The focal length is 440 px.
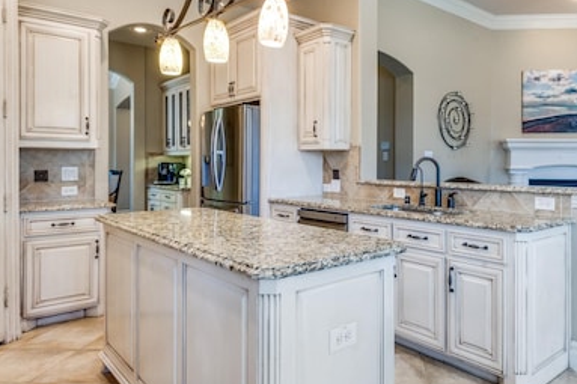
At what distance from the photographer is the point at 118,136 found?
339 inches

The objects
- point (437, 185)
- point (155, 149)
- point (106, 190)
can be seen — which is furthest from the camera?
point (155, 149)

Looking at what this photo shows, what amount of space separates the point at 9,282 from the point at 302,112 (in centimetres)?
252

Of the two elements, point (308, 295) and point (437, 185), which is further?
point (437, 185)

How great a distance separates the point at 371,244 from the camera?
5.50 feet

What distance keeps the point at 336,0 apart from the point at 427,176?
2.41m

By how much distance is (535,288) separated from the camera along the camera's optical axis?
87.3 inches

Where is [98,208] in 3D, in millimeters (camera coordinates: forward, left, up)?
(3713, 1454, -118)

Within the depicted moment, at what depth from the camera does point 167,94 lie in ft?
23.2

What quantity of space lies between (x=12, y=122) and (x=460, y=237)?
3.00 m

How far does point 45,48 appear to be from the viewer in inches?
141

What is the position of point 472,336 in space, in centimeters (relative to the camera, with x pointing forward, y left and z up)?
(241, -104, -81)

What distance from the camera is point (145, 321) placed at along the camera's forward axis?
85.7 inches

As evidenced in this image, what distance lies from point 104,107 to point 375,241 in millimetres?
3209

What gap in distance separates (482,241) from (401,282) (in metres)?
0.66

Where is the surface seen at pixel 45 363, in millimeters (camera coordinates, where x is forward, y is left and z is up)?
(2981, 1447, -1035)

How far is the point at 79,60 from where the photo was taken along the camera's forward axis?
12.2 feet

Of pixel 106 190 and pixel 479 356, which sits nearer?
pixel 479 356

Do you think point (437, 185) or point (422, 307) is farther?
point (437, 185)

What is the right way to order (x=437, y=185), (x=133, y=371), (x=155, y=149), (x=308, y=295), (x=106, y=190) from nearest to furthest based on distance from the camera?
(x=308, y=295), (x=133, y=371), (x=437, y=185), (x=106, y=190), (x=155, y=149)

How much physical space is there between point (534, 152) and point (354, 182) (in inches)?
148

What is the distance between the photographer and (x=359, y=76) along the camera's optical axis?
395 centimetres

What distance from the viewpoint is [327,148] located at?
3.91 metres
